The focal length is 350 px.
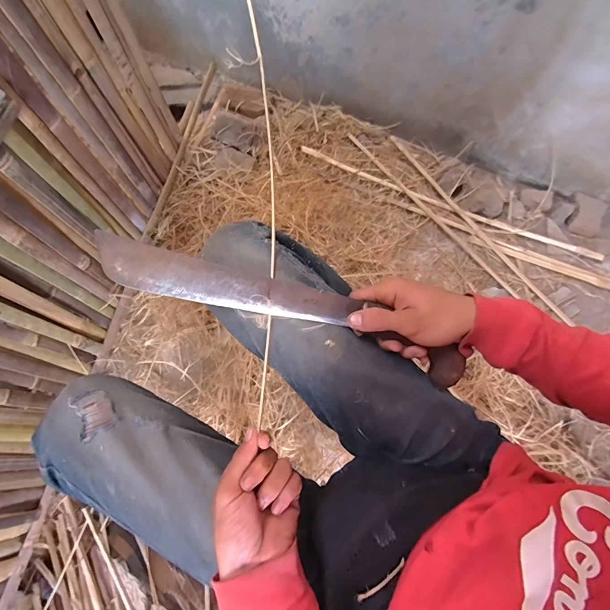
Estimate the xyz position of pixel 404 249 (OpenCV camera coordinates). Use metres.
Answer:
(0.278, -0.157, 0.979)

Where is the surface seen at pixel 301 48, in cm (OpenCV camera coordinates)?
(-1.1, -77.5, 105.6)

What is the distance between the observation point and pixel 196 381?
0.842 metres

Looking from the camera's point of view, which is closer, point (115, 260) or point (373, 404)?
point (115, 260)

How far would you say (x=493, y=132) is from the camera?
0.965 m

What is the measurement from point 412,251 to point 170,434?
2.615ft

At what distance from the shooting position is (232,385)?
0.803 meters

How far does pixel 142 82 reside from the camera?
0.847 metres

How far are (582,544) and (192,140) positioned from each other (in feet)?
4.040

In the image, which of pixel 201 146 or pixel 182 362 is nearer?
pixel 182 362

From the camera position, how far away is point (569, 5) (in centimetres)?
70.9

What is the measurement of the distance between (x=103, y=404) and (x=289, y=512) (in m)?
0.237

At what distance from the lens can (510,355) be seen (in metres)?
0.366

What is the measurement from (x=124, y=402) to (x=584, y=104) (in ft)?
3.687

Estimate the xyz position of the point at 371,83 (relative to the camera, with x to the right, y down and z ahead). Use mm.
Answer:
(198, -658, 1037)

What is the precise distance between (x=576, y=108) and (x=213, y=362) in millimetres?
1065

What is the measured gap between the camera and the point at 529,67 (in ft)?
2.691

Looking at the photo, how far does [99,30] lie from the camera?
697 mm

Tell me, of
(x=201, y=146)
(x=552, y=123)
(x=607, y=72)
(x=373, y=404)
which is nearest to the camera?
(x=373, y=404)

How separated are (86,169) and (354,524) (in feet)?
2.632

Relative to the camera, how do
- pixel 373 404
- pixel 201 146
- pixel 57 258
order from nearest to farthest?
pixel 373 404 < pixel 57 258 < pixel 201 146

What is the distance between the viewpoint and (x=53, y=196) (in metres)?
0.642

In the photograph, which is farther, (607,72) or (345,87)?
(345,87)
